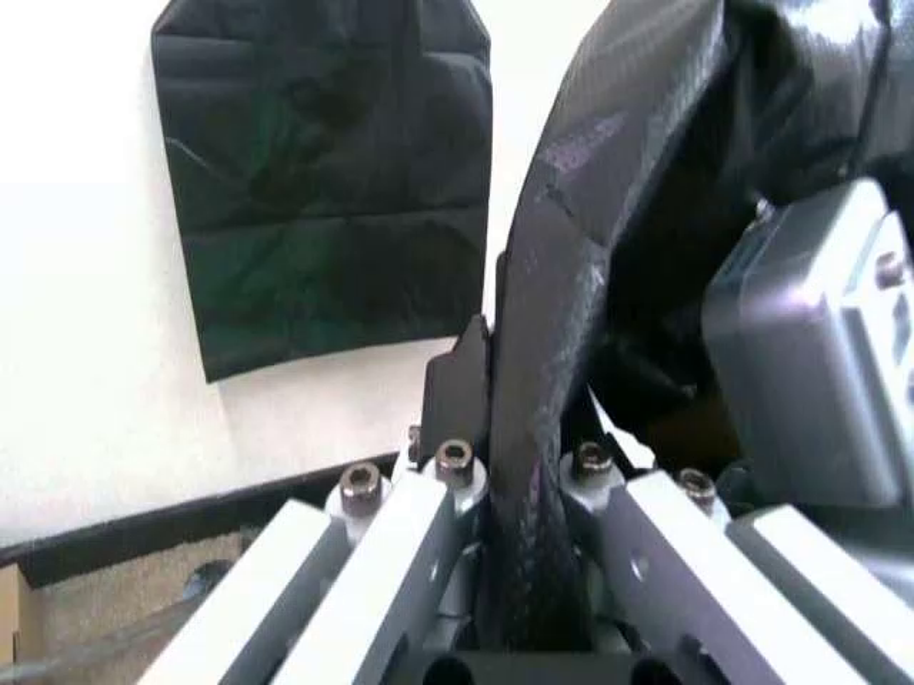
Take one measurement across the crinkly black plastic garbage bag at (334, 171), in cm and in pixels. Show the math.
Actual size ≈ 30.7 cm
Opposite edges: (173, 192), (490, 151)
Size in pixels = √((490 − 173)² + (192 − 151)²) = 320 px
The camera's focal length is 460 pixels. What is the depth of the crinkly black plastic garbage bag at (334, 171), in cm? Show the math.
Depth = focal length × actual size / size in pixels = 460 × 30.7 / 320 = 44.1 cm
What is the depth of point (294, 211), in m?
0.445
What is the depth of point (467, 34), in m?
0.454
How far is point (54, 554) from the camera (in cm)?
51.9
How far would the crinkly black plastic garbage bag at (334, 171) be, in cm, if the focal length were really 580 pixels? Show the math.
Depth = focal length × actual size / size in pixels = 580 × 30.7 / 320 = 55.6 cm
